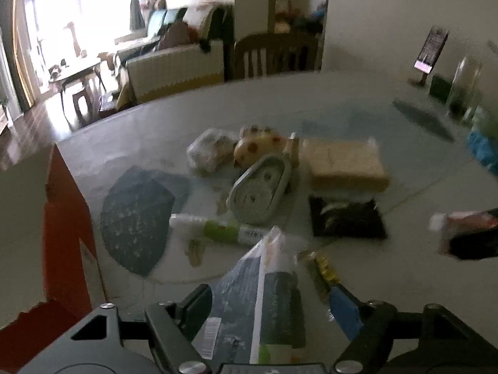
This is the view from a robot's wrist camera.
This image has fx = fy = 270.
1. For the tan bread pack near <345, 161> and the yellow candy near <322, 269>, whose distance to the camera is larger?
The tan bread pack.
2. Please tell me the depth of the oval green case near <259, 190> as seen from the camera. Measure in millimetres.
It's roughly 271 mm from the lens.
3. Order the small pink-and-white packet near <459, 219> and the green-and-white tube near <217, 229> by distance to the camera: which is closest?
That's the small pink-and-white packet.
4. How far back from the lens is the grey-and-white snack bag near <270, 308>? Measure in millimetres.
154 mm or so.
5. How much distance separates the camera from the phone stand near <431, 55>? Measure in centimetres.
Estimated at 59.0 cm.
